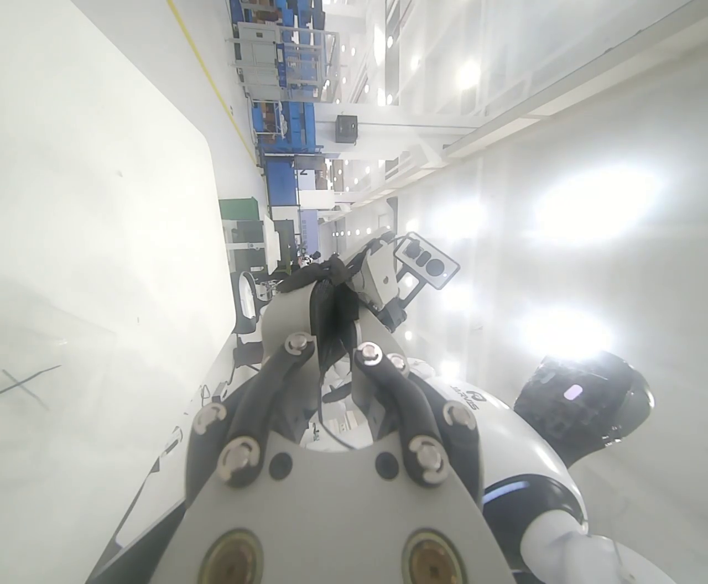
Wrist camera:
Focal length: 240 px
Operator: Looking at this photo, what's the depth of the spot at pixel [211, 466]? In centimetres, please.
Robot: Close to 6.3 cm.
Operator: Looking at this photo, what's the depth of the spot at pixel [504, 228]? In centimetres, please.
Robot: Close to 435.2 cm.
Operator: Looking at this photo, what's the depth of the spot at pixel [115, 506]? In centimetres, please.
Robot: Close to 29.2 cm.
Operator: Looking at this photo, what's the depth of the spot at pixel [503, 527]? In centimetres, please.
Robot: Close to 35.3 cm.
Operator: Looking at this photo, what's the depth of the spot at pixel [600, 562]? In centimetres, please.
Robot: Close to 27.4 cm.
